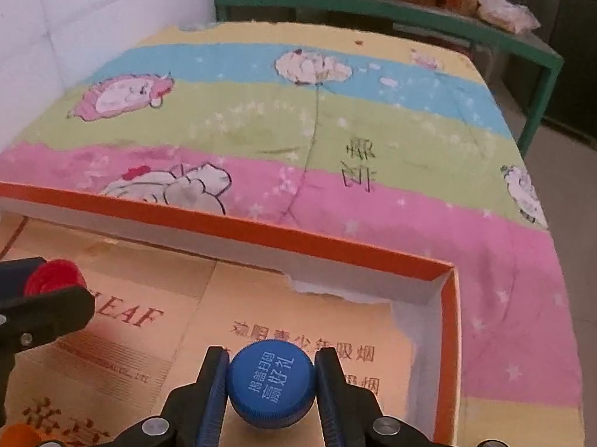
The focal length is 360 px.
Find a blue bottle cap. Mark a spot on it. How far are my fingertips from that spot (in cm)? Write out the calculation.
Where the fingertips would meet: pixel (277, 363), depth ≈ 12.9 cm
Blue bottle cap: pixel (273, 379), depth ≈ 11.0 cm
Forward = object depth − fingertip depth = 11.0 − 12.9 = -1.9 cm
Right of the fingertips ≈ -0.1 cm
Down from the fingertips ≈ 0.0 cm
Distance = √(forward² + right² + down²) = √((-1.9)² + (-0.1)² + 0.0²) = 1.9 cm
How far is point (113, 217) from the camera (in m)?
0.182
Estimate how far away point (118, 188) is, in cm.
22.3
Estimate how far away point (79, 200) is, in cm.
17.9
